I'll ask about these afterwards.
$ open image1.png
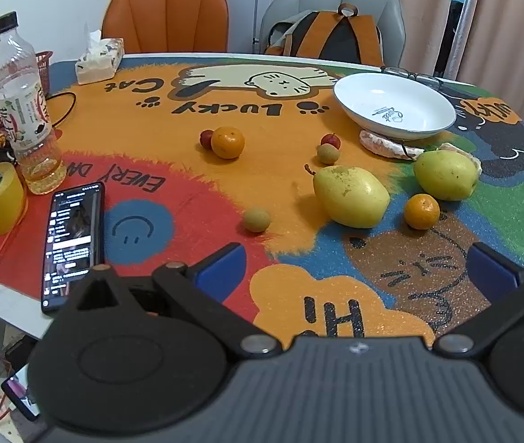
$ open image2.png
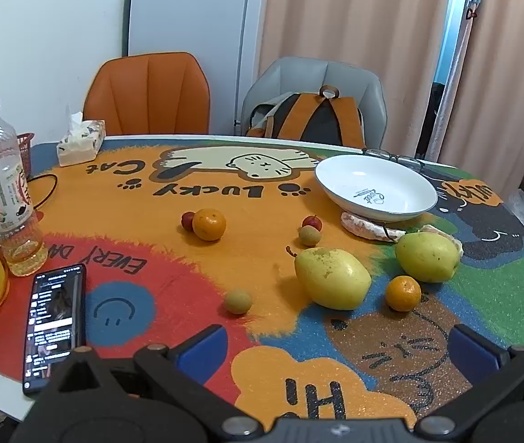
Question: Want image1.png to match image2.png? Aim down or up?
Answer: up

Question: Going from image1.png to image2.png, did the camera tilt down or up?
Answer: up

